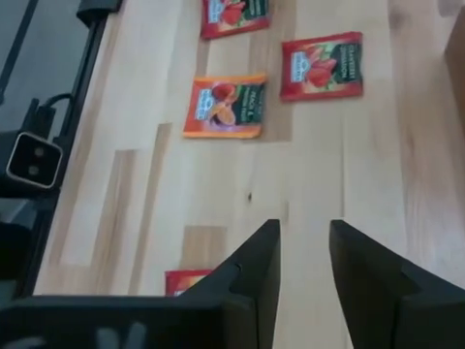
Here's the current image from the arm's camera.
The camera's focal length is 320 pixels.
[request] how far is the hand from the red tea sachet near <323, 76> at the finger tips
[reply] Around 8.0 inches.
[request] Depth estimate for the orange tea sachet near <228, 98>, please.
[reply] Around 11.7 inches.
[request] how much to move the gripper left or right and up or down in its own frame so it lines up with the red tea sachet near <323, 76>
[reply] 1.2 inches right and 1.6 inches up.
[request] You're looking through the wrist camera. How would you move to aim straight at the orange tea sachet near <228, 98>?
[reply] 2.2 inches left and 0.8 inches up.
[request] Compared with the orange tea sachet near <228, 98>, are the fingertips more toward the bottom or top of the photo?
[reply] Bottom.
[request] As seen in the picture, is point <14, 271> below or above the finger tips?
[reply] Below.
